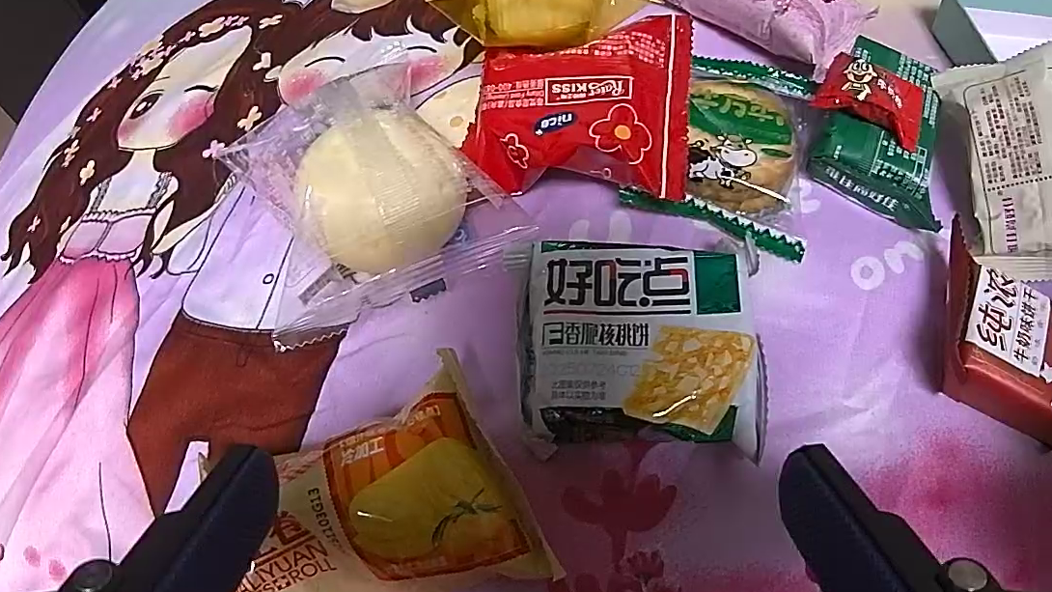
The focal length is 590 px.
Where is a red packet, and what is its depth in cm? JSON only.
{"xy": [605, 110], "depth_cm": 17.6}
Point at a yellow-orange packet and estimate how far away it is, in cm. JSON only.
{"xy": [401, 511], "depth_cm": 13.3}
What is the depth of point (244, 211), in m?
0.226
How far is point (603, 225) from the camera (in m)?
0.200
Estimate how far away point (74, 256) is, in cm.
23.0
